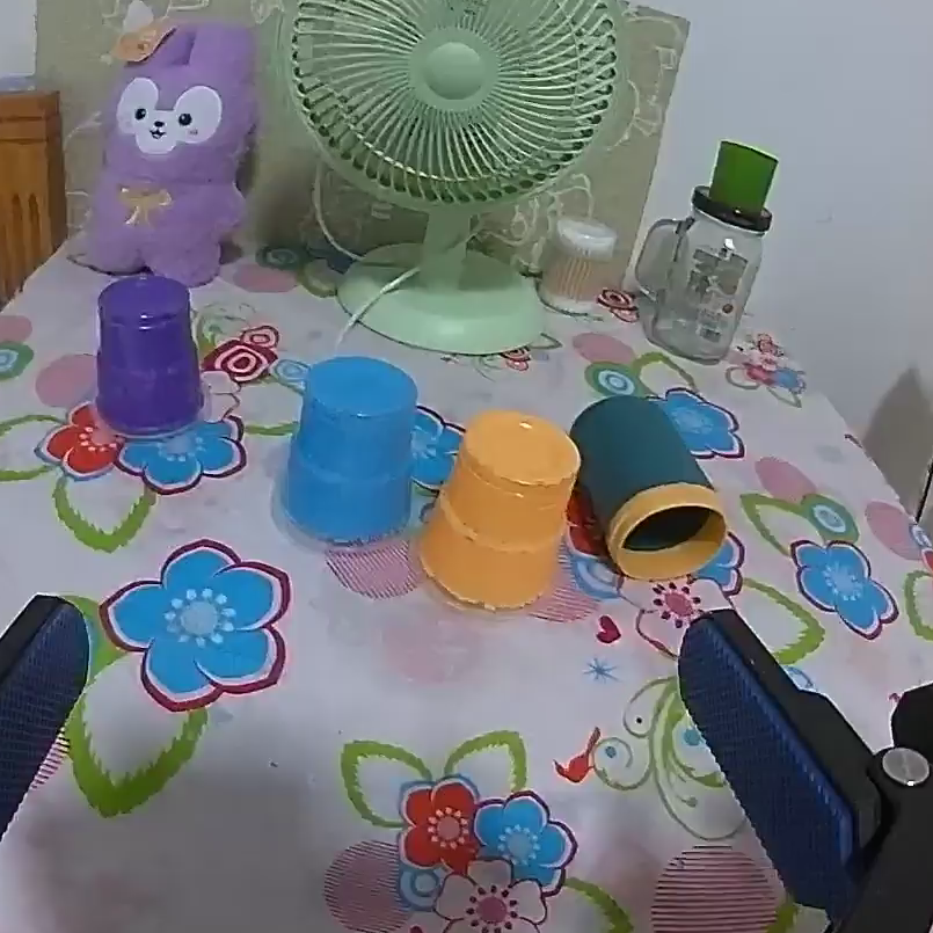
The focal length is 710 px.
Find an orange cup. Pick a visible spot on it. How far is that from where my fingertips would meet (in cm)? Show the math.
Where the fingertips would meet: at (376, 583), depth ≈ 13.1 cm
Orange cup: at (489, 539), depth ≈ 30.8 cm
Forward = object depth − fingertip depth = 30.8 − 13.1 = 17.7 cm
Right of the fingertips ≈ 5.0 cm
Down from the fingertips ≈ 2.8 cm
Total distance = √(forward² + right² + down²) = √(17.7² + 5.0² + 2.8²) = 18.6 cm
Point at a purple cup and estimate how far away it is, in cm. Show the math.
Position in the image: (148, 381)
Edges: (140, 275), (150, 435)
Span in the image = √((150 − 140)² + (435 − 275)²) = 160 px
Actual span ≈ 9.3 cm
Depth = focal length × actual span ÷ span in the image = 710 × 9.3 ÷ 160 = 41.3 cm
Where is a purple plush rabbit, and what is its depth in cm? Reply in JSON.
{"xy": [181, 115], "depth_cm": 52.5}
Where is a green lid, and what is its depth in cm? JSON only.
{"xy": [741, 177], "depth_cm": 50.8}
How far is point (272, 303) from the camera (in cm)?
57.0
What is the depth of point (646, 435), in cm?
38.0
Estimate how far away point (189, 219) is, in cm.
54.8
